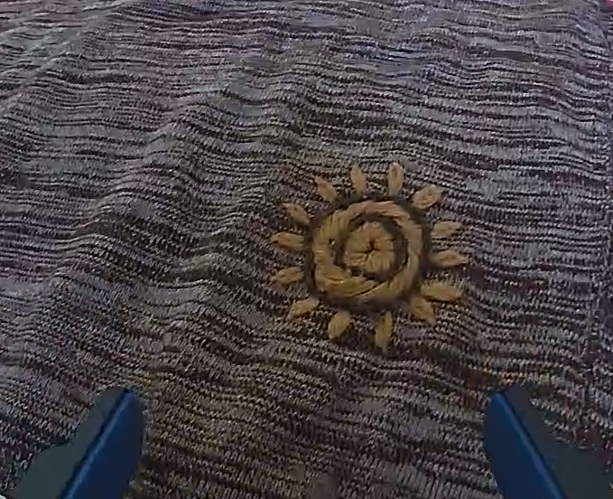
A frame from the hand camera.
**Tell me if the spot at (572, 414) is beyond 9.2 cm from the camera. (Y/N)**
Y

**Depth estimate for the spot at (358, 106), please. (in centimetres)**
About 18.2 cm

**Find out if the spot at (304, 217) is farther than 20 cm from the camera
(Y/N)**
N

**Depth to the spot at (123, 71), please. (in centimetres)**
About 20.3 cm

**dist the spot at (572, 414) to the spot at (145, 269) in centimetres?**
About 12.4 cm

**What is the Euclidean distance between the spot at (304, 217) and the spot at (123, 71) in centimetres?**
About 10.3 cm

